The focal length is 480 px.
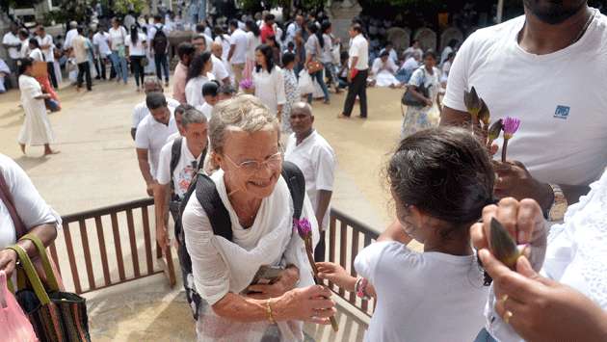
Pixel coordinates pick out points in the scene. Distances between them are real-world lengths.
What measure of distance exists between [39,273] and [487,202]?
1882 mm

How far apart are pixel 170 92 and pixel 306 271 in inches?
429

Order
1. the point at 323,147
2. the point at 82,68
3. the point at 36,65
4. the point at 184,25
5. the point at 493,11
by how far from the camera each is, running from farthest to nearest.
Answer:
the point at 184,25 → the point at 493,11 → the point at 82,68 → the point at 36,65 → the point at 323,147

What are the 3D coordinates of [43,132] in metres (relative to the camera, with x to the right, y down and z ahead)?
(-4.05, -0.60, 7.49)

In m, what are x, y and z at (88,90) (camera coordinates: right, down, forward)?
(-5.64, -2.12, 12.58)

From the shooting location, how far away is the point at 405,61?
13453 millimetres

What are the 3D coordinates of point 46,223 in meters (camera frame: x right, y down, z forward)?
(-1.20, 0.25, 2.25)

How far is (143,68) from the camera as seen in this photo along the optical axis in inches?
493

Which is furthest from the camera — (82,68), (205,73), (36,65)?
(82,68)

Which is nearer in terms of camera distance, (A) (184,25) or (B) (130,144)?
(B) (130,144)

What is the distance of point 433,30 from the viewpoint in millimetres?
16359

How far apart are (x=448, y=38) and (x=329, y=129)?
29.1 feet

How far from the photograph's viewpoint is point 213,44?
8.80m

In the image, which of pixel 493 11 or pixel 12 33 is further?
pixel 493 11

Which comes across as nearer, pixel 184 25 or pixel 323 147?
pixel 323 147

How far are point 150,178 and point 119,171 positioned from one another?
2.86 meters

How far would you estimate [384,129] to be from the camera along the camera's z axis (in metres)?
9.01

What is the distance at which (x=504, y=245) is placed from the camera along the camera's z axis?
31.6 inches

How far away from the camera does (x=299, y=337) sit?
7.04 feet

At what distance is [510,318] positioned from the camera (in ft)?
2.70

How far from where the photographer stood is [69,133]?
8914 mm

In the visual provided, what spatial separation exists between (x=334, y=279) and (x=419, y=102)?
17.1 feet

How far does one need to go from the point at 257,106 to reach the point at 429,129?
673mm
